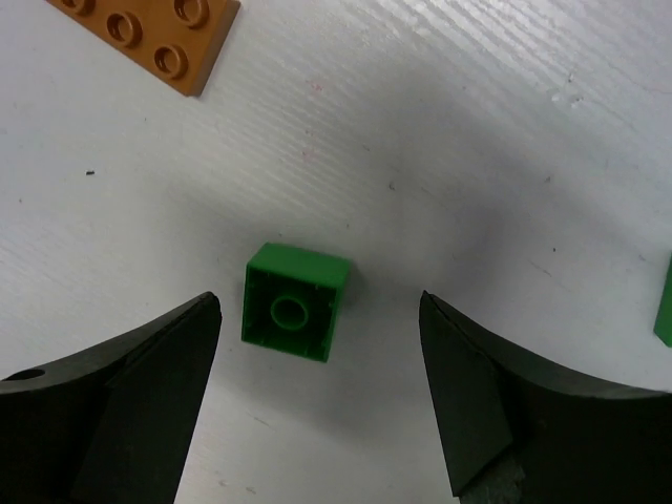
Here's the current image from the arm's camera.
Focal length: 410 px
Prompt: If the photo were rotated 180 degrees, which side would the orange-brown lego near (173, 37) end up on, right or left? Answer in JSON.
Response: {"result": "right"}

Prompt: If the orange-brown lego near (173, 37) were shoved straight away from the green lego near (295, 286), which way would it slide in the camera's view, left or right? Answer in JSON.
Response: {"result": "left"}

